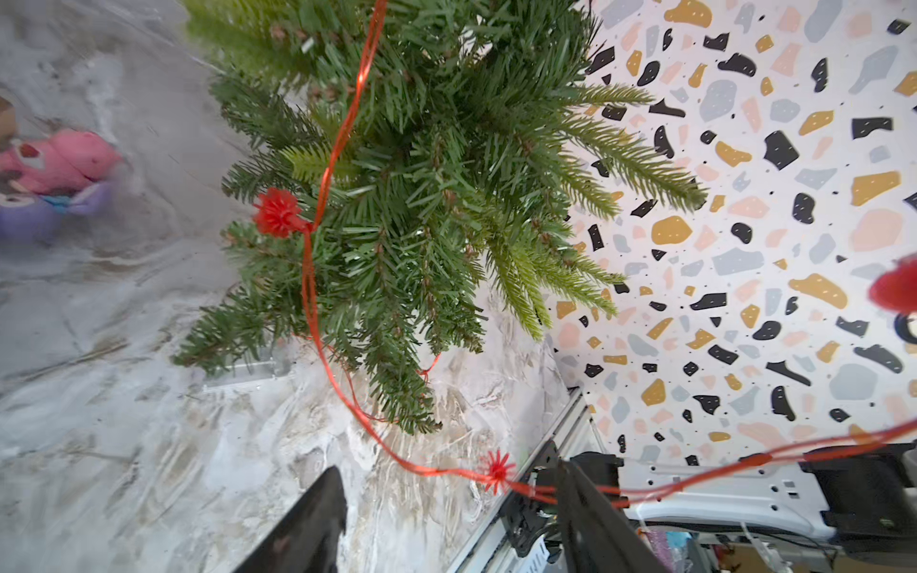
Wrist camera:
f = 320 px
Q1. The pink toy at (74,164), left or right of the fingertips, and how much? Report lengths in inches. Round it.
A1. left by 11 inches

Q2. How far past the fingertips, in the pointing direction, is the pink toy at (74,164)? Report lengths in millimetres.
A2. 199 millimetres

